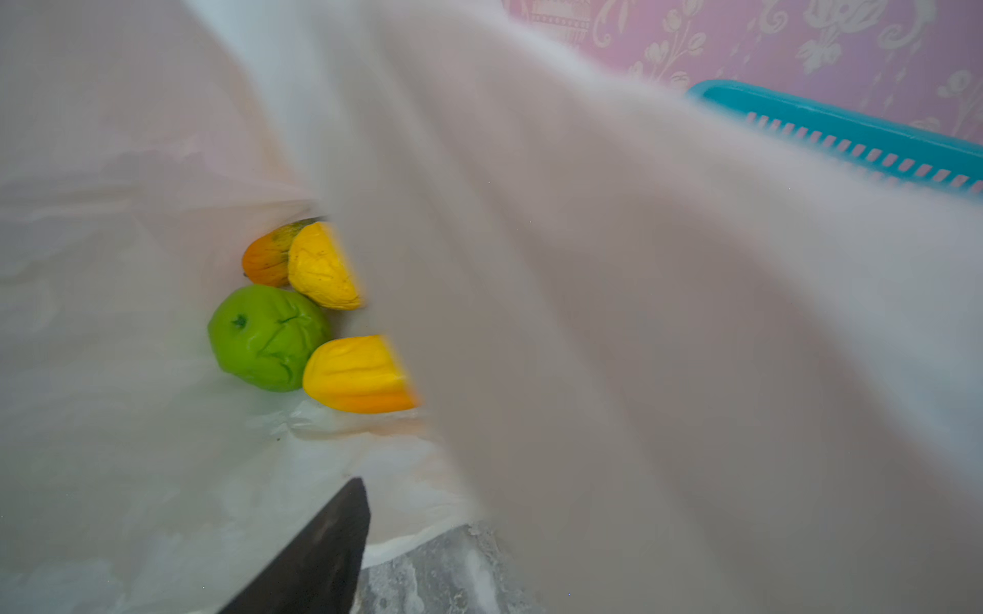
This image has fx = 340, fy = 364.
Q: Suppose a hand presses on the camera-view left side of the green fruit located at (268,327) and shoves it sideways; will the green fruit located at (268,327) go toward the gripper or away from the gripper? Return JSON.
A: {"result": "toward the gripper"}
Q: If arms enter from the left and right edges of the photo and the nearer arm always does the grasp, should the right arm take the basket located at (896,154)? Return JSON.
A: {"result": "yes"}
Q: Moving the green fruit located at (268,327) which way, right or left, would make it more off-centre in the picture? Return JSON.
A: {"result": "left"}
